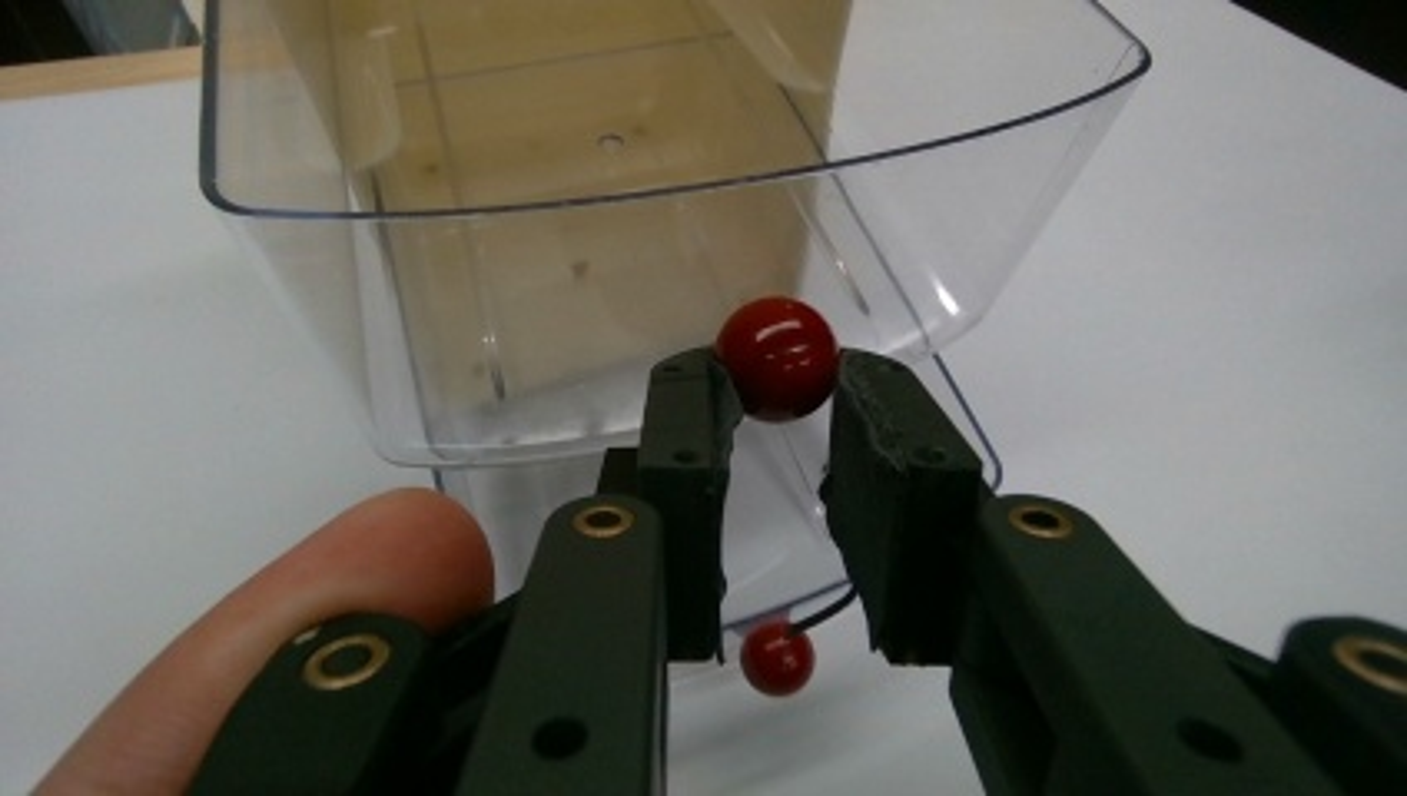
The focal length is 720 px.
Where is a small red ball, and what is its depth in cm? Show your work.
Pixel: (774, 346)
Edge pixels: (753, 304), (809, 409)
Size in the image = sqrt((809 - 753)**2 + (409 - 304)**2) = 119 px
True size ~ 1.9 cm
Distance from the camera = focal length * true size / size in the image = 720 * 1.9 / 119 = 11.5 cm
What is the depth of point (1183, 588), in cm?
21.6
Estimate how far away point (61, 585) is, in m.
0.206
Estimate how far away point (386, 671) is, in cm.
5.7
